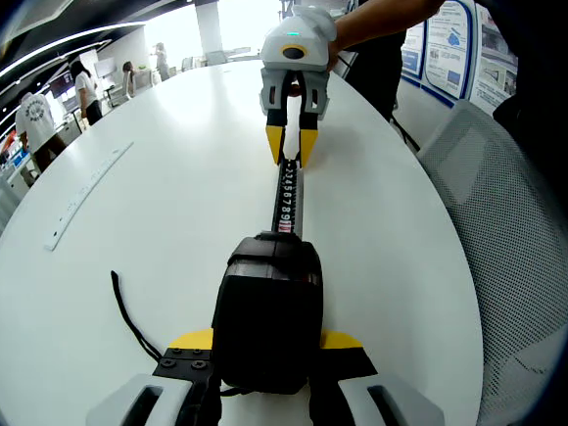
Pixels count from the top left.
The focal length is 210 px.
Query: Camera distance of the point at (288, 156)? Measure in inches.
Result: 11
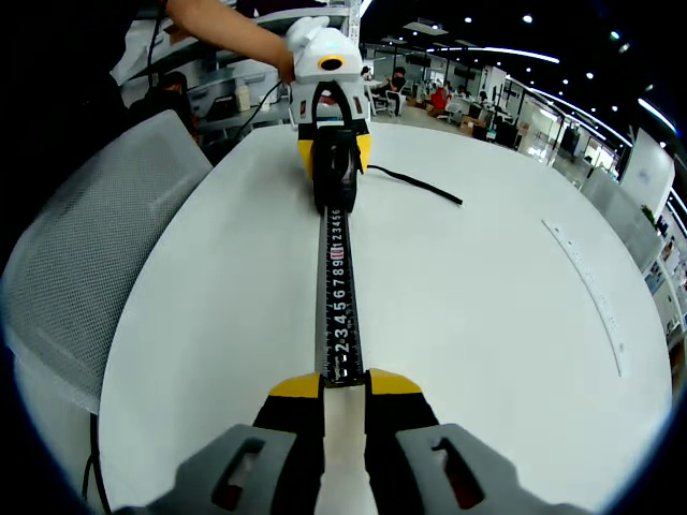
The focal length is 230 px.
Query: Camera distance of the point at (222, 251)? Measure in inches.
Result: 8
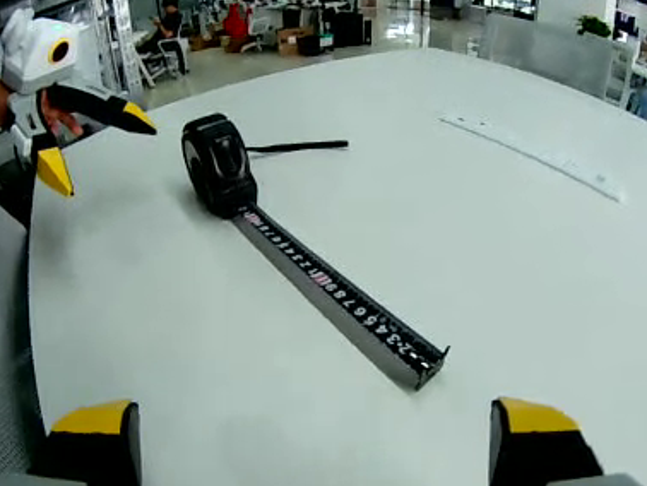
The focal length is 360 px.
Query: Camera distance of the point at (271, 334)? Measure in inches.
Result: 9
